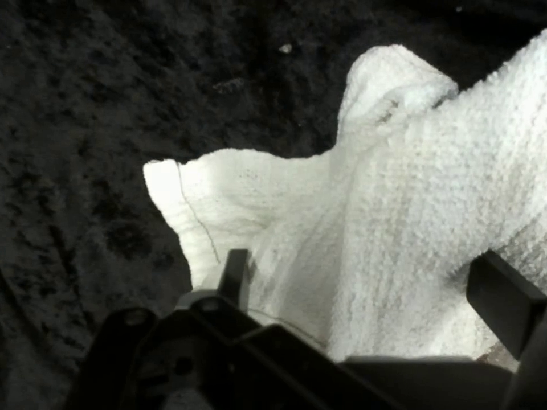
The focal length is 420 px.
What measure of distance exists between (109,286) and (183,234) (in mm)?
54

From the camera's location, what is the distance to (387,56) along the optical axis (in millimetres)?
158

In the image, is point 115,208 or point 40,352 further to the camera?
point 40,352

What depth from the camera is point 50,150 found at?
0.202 m

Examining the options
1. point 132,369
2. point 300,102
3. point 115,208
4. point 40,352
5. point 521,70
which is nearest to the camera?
point 132,369

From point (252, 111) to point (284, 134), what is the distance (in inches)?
0.69

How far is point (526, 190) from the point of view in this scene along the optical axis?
13.3cm

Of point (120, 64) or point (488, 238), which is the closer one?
point (488, 238)

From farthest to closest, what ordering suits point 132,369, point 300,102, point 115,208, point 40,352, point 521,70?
point 40,352 → point 115,208 → point 300,102 → point 521,70 → point 132,369

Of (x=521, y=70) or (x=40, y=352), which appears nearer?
(x=521, y=70)

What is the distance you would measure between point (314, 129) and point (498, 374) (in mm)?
123

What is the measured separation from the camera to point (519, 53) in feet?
0.431

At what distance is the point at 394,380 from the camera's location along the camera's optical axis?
3.48 inches

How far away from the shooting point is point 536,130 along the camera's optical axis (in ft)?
0.424

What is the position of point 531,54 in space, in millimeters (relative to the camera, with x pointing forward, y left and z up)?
(128, -80, 47)

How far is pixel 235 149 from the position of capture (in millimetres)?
190

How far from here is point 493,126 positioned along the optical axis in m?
0.128

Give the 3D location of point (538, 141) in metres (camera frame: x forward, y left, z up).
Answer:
(0.130, -0.083, 0.020)

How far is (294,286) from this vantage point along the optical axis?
0.155m

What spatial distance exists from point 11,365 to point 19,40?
0.171 metres

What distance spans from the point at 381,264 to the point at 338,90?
0.265 ft

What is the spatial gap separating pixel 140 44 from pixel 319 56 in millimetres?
78

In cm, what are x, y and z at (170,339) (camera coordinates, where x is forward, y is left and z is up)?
(11.0, 2.7, -3.5)
